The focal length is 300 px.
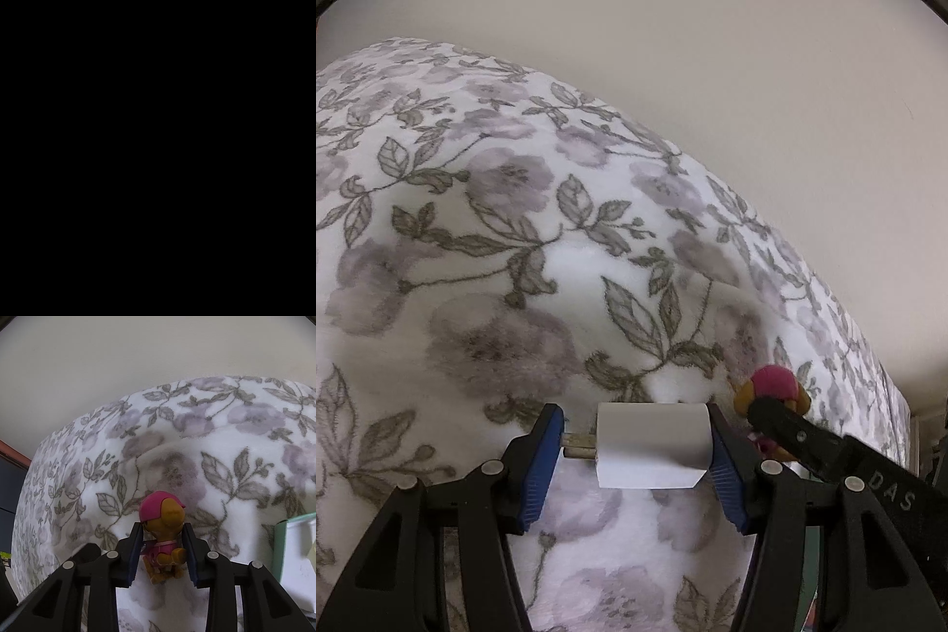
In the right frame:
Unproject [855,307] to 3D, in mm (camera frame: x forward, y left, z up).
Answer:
(347, -327, 19)

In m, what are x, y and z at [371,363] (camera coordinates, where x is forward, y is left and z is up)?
(0.097, 0.119, -0.019)

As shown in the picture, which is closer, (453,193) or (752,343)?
(453,193)

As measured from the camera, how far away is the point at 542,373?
0.14 metres

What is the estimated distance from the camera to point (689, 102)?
0.27 meters

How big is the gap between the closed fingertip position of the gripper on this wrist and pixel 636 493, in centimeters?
4.5

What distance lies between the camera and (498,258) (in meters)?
0.15

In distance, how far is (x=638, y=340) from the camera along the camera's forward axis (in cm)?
16.9

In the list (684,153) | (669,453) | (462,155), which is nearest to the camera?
(669,453)

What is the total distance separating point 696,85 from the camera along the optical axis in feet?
0.82

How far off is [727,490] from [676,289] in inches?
5.57

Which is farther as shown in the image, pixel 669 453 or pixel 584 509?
pixel 584 509

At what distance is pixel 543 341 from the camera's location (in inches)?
5.65

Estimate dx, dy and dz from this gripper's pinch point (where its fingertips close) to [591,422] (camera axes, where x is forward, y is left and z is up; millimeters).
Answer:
(9, 18, -8)

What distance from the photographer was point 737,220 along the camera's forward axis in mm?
284

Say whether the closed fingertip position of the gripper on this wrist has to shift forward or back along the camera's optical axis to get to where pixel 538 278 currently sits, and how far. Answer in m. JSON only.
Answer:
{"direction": "forward", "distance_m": 0.028}

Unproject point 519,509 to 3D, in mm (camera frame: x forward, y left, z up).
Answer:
(60, 29, -49)

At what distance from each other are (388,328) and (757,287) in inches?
10.57

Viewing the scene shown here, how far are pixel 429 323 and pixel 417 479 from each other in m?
0.08

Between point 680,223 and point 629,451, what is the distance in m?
0.19

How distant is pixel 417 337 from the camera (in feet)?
0.37

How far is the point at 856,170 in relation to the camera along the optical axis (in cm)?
23.9

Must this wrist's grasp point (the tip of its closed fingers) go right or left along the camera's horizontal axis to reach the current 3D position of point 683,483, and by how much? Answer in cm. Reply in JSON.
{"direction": "right", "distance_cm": 2.3}

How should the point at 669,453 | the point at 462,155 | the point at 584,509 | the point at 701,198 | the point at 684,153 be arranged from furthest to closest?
the point at 684,153 → the point at 701,198 → the point at 462,155 → the point at 584,509 → the point at 669,453

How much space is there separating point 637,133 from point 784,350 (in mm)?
261

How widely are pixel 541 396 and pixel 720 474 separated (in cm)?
8.6

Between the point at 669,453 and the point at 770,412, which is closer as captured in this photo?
the point at 669,453
